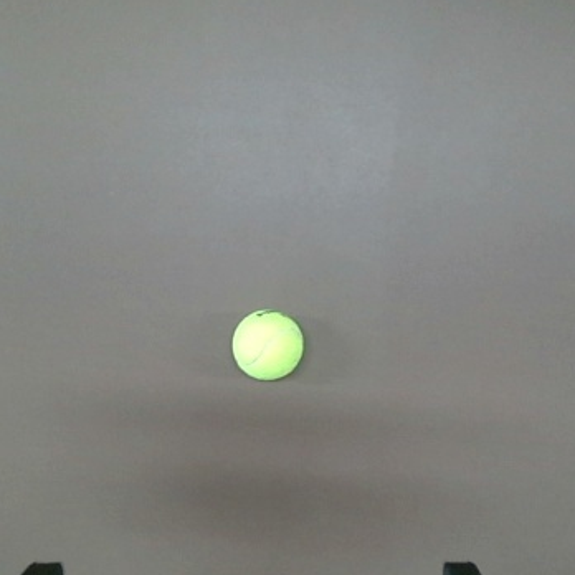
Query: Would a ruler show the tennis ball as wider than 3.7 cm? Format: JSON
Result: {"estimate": true}
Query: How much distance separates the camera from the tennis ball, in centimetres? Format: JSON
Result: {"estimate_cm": 59.2}
